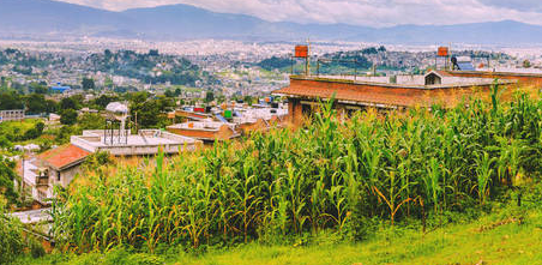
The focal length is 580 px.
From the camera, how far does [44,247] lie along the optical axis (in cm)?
1017

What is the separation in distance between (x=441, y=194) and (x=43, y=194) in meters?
26.8

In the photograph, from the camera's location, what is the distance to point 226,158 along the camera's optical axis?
30.1 feet

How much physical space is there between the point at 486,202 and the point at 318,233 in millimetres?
2496

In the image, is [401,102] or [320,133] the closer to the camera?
[320,133]

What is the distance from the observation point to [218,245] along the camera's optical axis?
8367 millimetres

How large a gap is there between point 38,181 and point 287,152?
26.3 m

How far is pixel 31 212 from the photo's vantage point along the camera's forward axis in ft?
66.5

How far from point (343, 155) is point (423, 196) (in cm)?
131

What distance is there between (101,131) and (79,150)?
6.70m

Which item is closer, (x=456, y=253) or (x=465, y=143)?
(x=456, y=253)

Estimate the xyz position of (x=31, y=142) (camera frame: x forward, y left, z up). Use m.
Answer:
(74.74, 30.65, -1.23)

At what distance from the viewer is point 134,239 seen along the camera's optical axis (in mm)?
8756

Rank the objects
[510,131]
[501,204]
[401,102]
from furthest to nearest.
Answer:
[401,102]
[510,131]
[501,204]

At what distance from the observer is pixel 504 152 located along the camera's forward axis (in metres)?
8.50

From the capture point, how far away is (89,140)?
33.1 meters

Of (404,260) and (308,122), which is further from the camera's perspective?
(308,122)

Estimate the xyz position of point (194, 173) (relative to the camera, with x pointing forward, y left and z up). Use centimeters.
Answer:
(897, 117, -63)

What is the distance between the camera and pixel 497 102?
402 inches

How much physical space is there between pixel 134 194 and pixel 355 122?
374 centimetres

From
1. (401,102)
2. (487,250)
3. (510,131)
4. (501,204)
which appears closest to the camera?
(487,250)

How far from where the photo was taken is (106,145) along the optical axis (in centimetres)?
2973

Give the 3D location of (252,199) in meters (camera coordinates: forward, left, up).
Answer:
(8.68, 0.28, -1.00)
